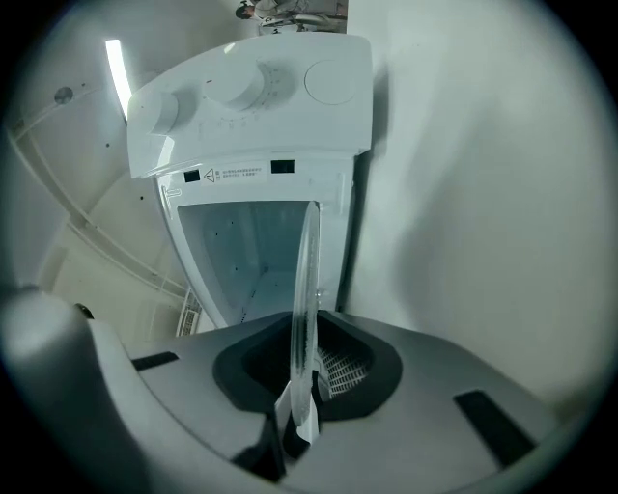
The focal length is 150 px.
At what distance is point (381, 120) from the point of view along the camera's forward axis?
91mm

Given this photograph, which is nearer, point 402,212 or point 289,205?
point 402,212

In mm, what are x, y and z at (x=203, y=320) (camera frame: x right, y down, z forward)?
(-2191, 1575, 2373)

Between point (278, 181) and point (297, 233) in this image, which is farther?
point (297, 233)

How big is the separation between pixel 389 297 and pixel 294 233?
1.165ft

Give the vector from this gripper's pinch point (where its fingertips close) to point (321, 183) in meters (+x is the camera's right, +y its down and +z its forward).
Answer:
(0.016, -0.108, 0.021)

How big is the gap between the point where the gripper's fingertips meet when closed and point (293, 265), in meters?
0.38

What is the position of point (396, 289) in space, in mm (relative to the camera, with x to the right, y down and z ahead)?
(59, 32, 90)

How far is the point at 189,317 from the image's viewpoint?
2153 mm

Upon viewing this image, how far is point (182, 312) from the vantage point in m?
2.06

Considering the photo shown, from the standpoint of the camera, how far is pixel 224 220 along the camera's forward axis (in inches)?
11.04

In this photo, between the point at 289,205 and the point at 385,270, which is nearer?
the point at 385,270

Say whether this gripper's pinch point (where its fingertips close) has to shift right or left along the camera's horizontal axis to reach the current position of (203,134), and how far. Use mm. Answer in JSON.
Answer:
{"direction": "left", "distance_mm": 72}

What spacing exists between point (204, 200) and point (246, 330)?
139 millimetres

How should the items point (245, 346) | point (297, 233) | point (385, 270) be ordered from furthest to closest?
point (297, 233) > point (385, 270) > point (245, 346)

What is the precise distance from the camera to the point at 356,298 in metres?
0.17

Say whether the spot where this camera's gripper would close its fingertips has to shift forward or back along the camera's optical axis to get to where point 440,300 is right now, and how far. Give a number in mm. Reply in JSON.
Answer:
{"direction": "back", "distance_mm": 56}

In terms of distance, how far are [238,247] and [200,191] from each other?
24.0 cm

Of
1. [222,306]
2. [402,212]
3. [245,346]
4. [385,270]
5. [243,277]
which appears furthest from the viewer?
[243,277]

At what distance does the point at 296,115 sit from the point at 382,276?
5.26 inches

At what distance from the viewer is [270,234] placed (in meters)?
0.43

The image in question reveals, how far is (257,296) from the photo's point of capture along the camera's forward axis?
1.230 feet

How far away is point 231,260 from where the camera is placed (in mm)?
313

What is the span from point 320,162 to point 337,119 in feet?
0.14

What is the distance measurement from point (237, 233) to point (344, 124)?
1.099 feet

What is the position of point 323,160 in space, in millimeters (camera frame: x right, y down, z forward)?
(12, -73, 117)

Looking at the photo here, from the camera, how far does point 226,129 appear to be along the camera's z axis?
78mm
